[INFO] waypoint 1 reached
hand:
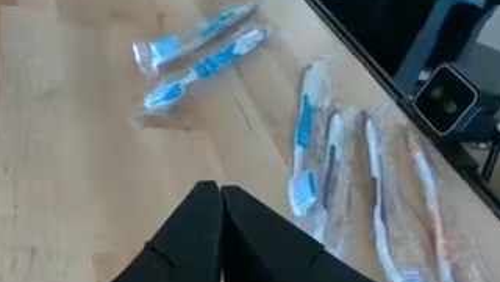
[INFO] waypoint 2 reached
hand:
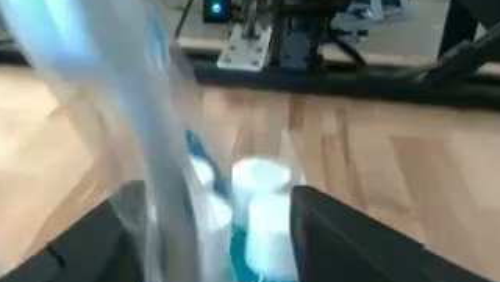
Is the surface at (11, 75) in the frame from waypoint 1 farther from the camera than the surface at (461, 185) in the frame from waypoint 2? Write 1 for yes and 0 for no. 0
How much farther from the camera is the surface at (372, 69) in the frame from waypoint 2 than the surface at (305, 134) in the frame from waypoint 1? 225mm
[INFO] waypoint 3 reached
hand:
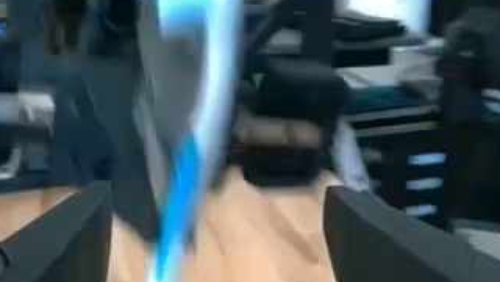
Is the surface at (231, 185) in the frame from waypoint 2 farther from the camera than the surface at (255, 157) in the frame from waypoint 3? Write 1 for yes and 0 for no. 0
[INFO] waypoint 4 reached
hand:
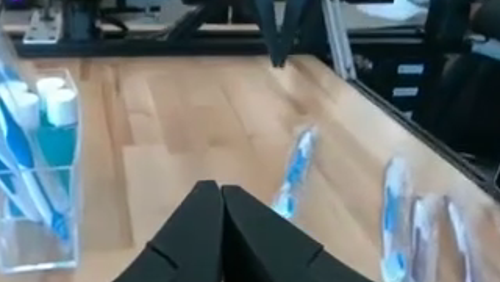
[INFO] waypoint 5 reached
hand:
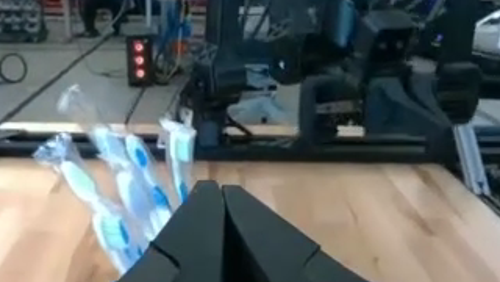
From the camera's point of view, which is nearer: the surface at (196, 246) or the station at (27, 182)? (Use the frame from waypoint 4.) The surface at (196, 246)
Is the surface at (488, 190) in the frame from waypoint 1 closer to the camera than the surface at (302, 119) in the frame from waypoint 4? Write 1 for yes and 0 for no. 1
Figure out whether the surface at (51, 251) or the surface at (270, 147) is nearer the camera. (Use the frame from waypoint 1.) The surface at (51, 251)
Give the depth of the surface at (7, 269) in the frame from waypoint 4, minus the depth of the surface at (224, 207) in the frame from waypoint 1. 225mm
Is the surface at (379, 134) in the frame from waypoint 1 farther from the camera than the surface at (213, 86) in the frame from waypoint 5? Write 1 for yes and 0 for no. 0
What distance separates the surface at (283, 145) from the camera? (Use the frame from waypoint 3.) 249mm
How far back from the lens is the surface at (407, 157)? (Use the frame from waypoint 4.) 541mm
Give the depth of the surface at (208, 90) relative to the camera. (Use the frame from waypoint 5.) 746mm
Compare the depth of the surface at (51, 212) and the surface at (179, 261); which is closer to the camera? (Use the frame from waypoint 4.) The surface at (179, 261)
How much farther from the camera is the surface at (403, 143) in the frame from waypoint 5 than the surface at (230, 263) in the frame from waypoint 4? 765mm
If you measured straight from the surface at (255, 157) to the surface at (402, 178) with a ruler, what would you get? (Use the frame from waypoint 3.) 590mm
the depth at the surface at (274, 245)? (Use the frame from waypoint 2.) 173mm
